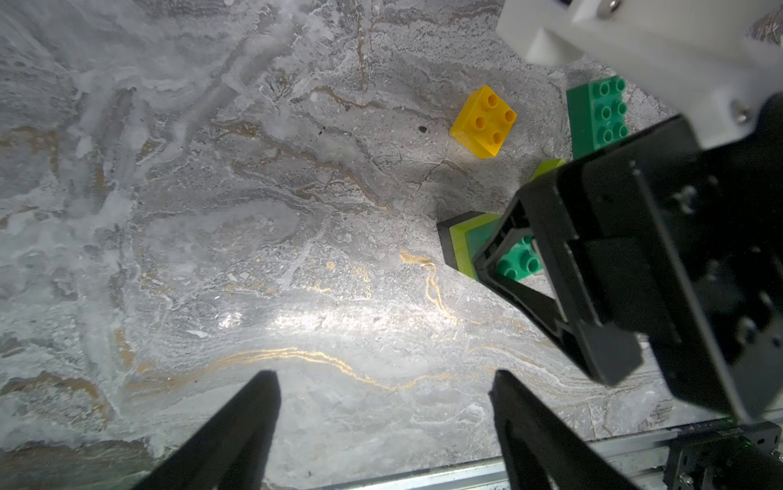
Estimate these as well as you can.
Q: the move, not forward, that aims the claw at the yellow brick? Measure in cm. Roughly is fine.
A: Right 6 centimetres, up 7 centimetres.
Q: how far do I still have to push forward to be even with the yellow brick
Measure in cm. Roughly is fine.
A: 13 centimetres.
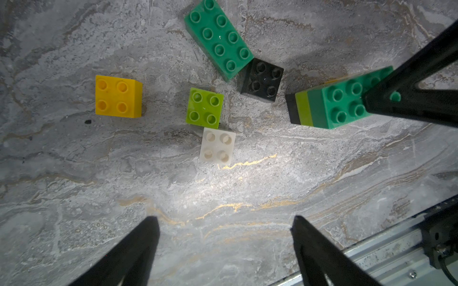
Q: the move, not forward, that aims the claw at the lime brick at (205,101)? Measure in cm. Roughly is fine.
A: Left 2 centimetres, up 5 centimetres.
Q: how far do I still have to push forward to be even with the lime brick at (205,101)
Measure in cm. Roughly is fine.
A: 9 centimetres.
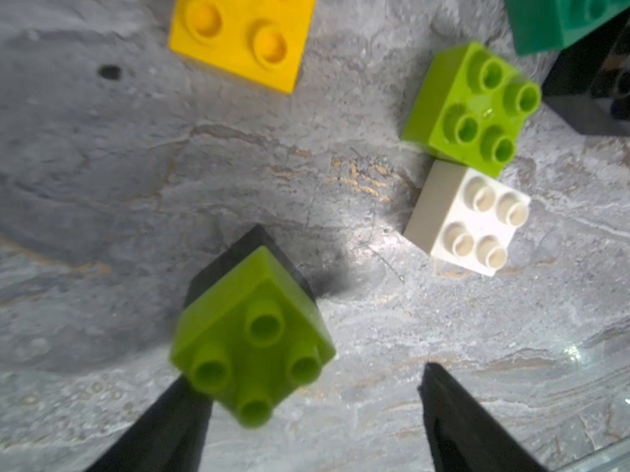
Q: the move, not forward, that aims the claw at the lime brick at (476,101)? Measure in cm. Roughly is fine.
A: Right 5 centimetres, up 8 centimetres.
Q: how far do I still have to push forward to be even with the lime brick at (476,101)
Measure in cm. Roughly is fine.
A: 4 centimetres.
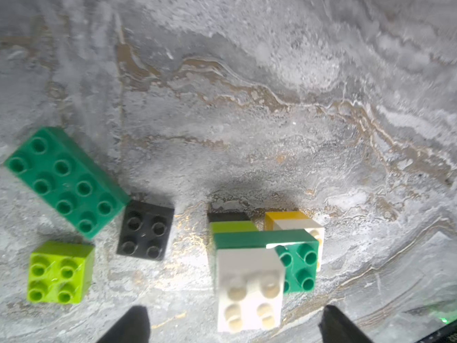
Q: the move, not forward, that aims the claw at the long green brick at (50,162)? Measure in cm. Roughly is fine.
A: Left 11 centimetres, up 4 centimetres.
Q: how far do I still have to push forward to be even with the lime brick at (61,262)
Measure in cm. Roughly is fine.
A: 5 centimetres.
